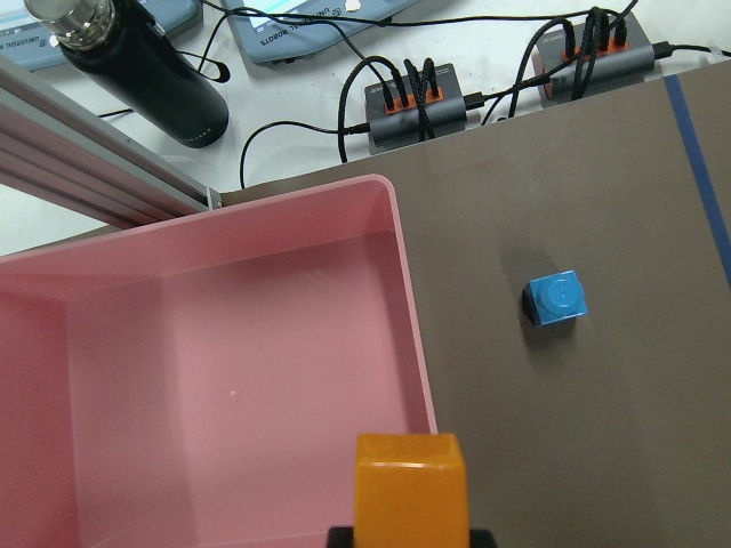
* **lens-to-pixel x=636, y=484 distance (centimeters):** 36.3
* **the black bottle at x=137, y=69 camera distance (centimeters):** 44.1
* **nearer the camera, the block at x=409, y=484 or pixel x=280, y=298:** block at x=409, y=484
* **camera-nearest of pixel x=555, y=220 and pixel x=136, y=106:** pixel x=555, y=220
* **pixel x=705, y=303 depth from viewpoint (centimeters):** 37.3
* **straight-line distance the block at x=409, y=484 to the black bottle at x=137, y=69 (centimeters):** 42.5
